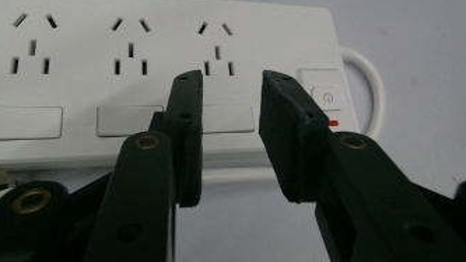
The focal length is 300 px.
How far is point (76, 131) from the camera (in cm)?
13.0
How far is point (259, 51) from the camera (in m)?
0.16
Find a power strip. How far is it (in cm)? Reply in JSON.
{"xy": [49, 65], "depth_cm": 13.7}
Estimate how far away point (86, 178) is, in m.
0.14
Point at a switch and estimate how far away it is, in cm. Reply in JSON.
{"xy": [11, 122], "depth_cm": 12.5}
